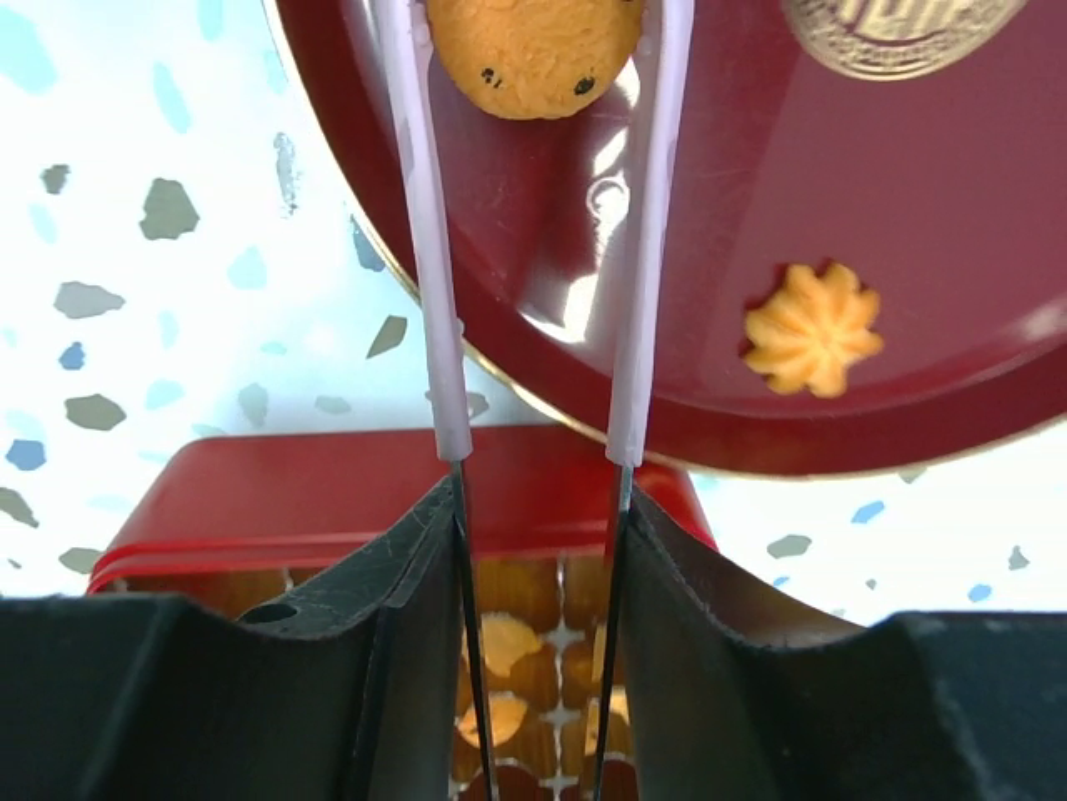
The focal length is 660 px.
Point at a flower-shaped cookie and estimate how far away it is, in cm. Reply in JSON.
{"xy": [809, 332], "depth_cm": 19.8}
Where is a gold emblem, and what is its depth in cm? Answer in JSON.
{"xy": [872, 40], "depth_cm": 16.7}
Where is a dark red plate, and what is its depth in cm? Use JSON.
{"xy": [917, 179], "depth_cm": 18.6}
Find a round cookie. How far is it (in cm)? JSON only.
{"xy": [527, 59], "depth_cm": 12.8}
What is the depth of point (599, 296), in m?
0.20
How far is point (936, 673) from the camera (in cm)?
3.2
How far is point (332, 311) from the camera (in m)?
0.20
